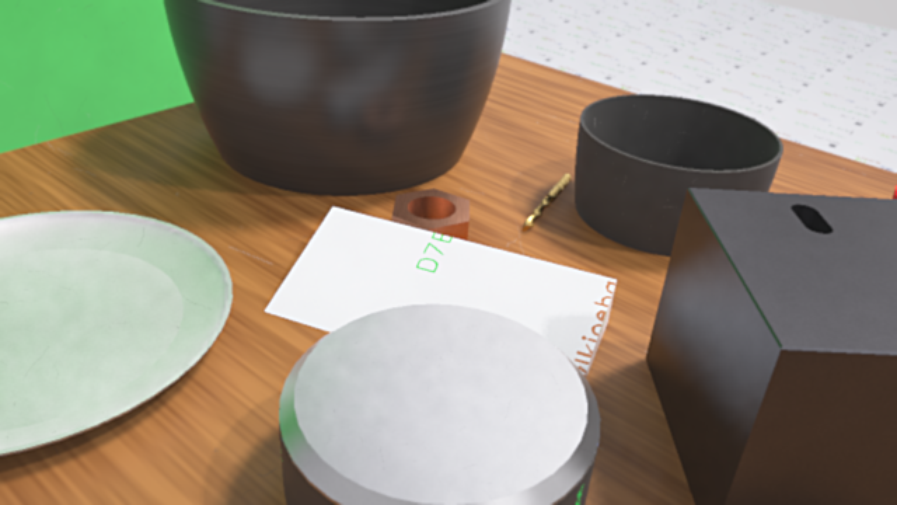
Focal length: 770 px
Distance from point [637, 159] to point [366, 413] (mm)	177
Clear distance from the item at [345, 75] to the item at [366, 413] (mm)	122
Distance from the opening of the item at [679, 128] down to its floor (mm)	38
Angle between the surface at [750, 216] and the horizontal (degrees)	0
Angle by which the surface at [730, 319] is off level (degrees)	90
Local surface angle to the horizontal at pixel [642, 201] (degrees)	86
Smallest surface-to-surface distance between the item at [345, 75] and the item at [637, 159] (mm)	48
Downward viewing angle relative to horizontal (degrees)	32
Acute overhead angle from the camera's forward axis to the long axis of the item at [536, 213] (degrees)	23
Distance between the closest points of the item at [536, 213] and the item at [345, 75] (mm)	50
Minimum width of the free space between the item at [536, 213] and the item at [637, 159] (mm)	6
